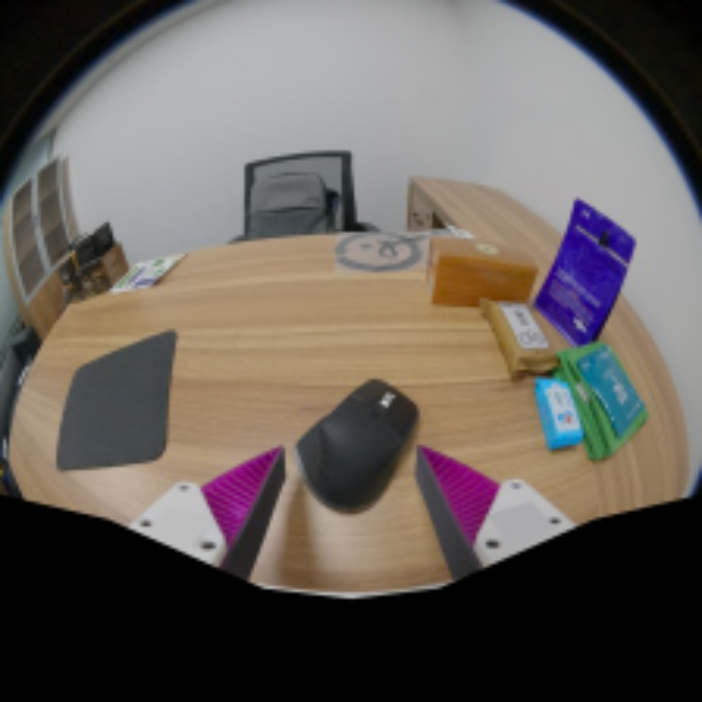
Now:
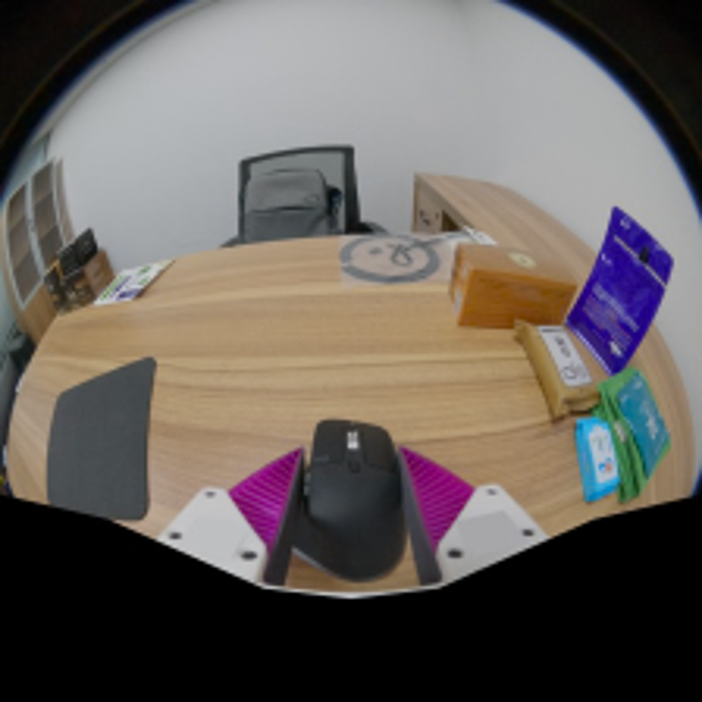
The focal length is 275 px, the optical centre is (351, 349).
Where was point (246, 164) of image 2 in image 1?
[251, 167]
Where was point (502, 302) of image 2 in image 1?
[468, 283]
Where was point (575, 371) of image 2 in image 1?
[531, 337]
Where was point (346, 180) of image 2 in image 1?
[344, 183]
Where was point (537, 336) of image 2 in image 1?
[498, 310]
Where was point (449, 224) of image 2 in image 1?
[438, 223]
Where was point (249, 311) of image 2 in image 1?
[258, 293]
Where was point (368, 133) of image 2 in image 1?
[366, 138]
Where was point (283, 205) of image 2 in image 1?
[285, 206]
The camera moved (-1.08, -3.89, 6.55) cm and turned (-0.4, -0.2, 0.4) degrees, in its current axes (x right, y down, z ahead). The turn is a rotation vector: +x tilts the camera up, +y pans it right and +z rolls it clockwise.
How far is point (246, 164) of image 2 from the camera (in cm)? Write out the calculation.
Same point in image 1: (251, 167)
Lens distortion: too large to triangulate
Estimated depth: about 78.4 cm
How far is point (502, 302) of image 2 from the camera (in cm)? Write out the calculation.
Same point in image 1: (468, 283)
Lens distortion: too large to triangulate
Estimated depth: about 26.7 cm
